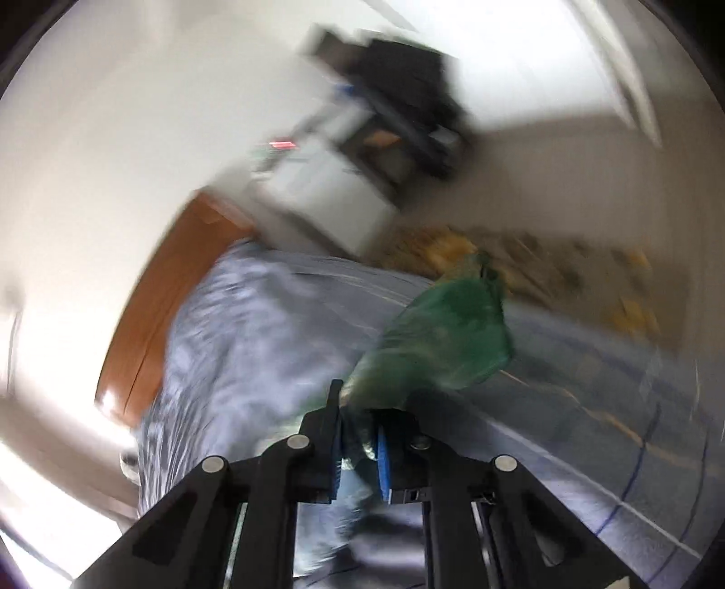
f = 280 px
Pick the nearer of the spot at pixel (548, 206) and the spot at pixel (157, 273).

the spot at pixel (548, 206)

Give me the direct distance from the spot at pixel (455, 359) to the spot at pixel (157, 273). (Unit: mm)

around 1867 mm

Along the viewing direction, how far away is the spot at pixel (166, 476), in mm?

around 613 mm

